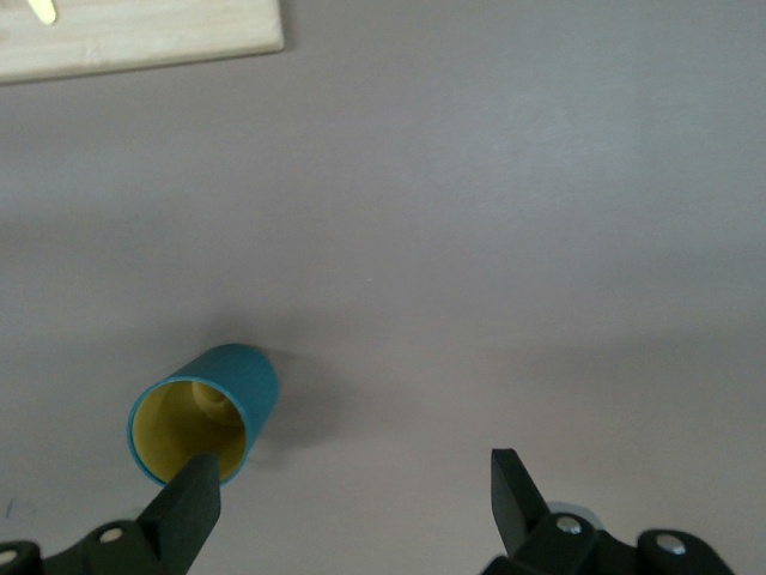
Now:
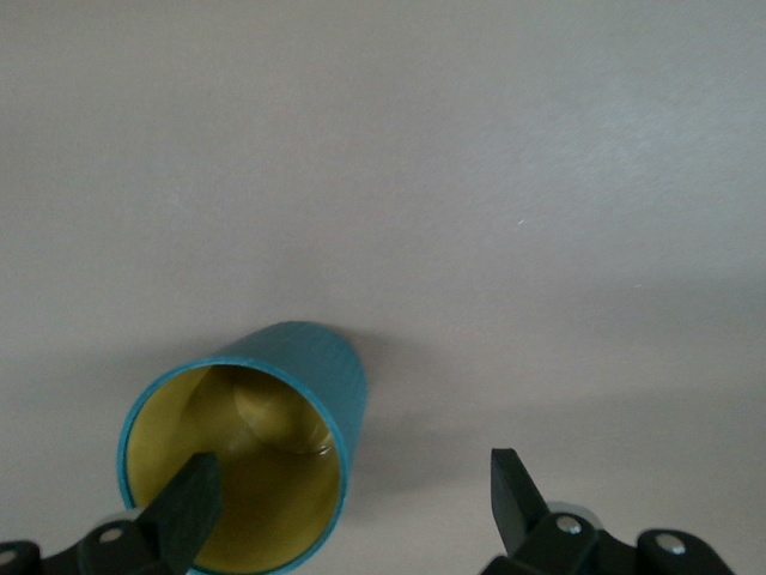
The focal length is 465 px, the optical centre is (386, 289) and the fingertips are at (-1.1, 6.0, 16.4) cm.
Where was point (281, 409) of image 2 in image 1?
[221, 400]
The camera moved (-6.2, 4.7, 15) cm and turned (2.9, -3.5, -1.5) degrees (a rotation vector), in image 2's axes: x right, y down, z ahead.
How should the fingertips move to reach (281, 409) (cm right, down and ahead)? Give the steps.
In image 1: (221, 400)
Lens distortion: small
With the camera's turn undone = (221, 400) rotated by (-2.9, 3.5, 1.5) degrees = (247, 419)
Shift in x = 247 - 281 = -34 px
Pixels from centre = 247 - 386 = -139 px
Depth = (focal length × move right - pixels from centre × move ahead) / shift = (465 × (-6.2) - (-139) × 15) / (-34) = (-2883 - (-2085)) / (-34) = -798 / (-34) = 23.5 cm
Right of the camera = (x - centre x) × depth / focal length = (281 - 386) × 23.5 / 465 = -5.3 cm
Down from the camera = (y - centre y) × depth / focal length = (409 - 289) × 23.5 / 465 = 6.1 cm
From the fingertips = (right, down, depth) - fingertips = (-5.3, 6.1, 23.5) - (-1.1, 6.0, 16.4) = (-4.2, 0.1, 7.1) cm
Between the fingers? no
